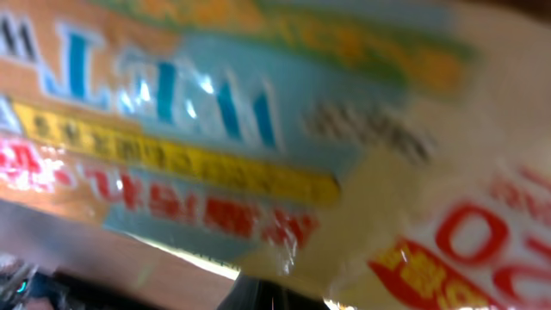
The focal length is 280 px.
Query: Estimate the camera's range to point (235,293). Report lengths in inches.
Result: 2.4 in
